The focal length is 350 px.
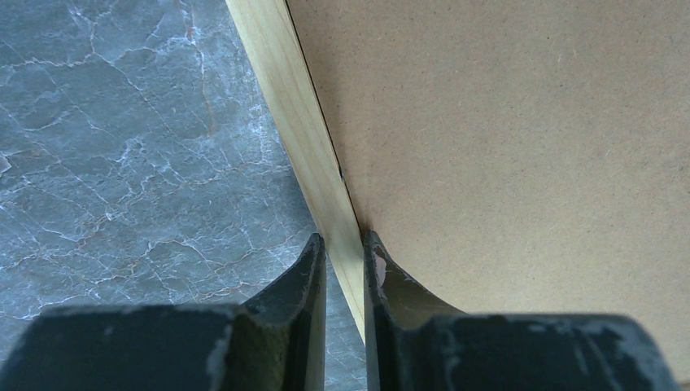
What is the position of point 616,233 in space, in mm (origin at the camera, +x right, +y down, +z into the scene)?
(126, 17, 165)

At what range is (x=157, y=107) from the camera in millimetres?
124

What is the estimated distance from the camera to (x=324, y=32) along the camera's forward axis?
0.372ft

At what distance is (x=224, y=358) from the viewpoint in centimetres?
3.3

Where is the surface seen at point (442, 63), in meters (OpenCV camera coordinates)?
(0.031, -0.045, 0.120)

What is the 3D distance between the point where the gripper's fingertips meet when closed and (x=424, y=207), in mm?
37

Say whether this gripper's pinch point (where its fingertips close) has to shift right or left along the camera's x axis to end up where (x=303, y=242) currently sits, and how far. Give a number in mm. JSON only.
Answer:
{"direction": "left", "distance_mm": 19}

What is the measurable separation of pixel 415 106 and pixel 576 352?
0.352 feet

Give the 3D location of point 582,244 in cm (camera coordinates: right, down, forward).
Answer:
(11.1, 2.3, 16.8)

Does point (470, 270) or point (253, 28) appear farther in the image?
point (470, 270)

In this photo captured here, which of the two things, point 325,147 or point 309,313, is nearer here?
point 309,313

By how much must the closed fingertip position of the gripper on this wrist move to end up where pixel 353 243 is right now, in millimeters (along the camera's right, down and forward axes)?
(3, 2, 3)

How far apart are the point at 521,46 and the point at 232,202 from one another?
0.123m

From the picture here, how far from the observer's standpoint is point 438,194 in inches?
5.85

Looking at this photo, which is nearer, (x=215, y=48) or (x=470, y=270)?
(x=215, y=48)

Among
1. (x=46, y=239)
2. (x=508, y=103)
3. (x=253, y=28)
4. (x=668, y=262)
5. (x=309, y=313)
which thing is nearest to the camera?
(x=309, y=313)

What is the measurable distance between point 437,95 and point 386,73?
0.020 m

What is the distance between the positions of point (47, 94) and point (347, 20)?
0.105 meters

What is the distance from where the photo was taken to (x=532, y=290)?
183mm

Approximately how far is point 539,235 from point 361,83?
0.110 meters

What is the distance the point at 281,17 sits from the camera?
0.107 m

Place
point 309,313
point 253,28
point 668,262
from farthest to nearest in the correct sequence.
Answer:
point 668,262
point 253,28
point 309,313

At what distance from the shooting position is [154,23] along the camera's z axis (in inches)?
4.32

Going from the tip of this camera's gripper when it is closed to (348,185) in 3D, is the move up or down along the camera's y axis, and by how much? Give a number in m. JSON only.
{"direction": "up", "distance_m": 0.023}

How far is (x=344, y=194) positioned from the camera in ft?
0.459

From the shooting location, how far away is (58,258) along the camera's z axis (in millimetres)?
154

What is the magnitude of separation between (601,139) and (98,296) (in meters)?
0.234
